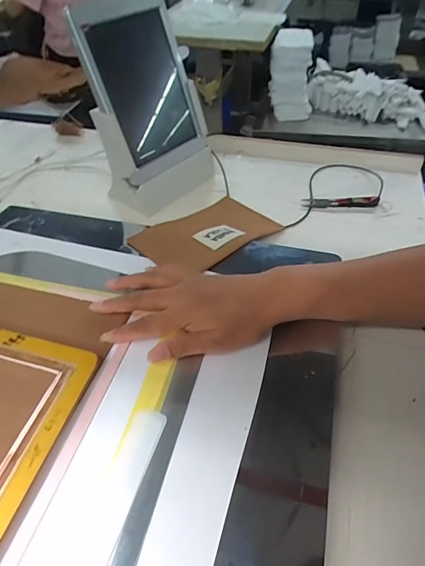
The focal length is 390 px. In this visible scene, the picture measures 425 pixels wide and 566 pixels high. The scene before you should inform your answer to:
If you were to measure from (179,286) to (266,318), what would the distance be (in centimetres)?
8.9

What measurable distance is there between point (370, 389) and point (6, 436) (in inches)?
12.48

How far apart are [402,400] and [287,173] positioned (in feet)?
1.312

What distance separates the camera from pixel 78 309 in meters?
0.401

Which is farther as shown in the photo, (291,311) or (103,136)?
(103,136)

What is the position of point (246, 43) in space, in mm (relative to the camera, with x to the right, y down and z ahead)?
(144, -1015, 1640)

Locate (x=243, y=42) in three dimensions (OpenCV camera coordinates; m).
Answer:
(0.132, -1.032, 1.658)

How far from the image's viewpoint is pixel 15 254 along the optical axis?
471mm

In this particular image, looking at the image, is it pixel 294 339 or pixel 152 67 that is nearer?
pixel 294 339

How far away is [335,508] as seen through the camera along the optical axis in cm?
29.1

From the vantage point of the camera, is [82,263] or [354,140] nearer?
[82,263]

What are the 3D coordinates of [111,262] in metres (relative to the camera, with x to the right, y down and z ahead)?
(-0.119, -0.024, 0.453)

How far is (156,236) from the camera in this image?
48.0cm

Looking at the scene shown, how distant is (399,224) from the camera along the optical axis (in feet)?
1.716

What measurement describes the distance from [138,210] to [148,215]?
0.017 m

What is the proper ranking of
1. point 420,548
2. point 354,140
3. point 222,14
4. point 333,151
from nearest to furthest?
point 420,548, point 333,151, point 354,140, point 222,14

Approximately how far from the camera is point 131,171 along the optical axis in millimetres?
522

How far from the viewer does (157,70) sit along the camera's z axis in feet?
1.850

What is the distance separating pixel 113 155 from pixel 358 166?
0.383m

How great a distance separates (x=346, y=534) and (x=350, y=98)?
5.410 ft

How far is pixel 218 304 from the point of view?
1.150 feet

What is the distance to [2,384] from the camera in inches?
13.33

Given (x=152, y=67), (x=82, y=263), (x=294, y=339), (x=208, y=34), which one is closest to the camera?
(x=294, y=339)
